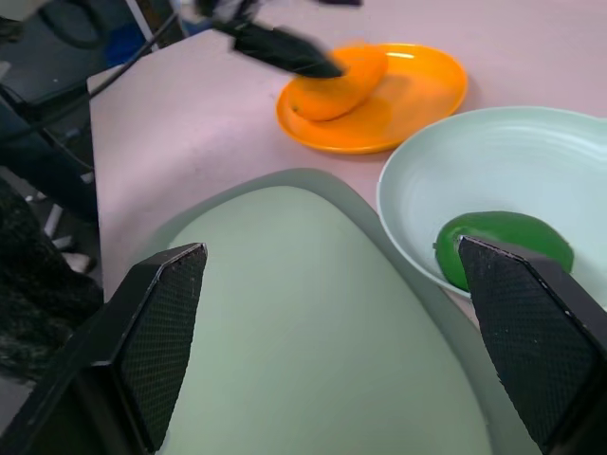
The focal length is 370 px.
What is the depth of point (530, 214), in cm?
24.9
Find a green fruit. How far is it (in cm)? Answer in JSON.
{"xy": [525, 231], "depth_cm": 19.2}
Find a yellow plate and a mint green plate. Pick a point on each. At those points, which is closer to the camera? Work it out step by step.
Yellow plate: at (420, 92), depth: about 36.2 cm
Mint green plate: at (534, 161), depth: about 27.2 cm
Depths: 27.2 < 36.2
Answer: mint green plate
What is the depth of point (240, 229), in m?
0.297
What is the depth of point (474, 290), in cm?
9.4
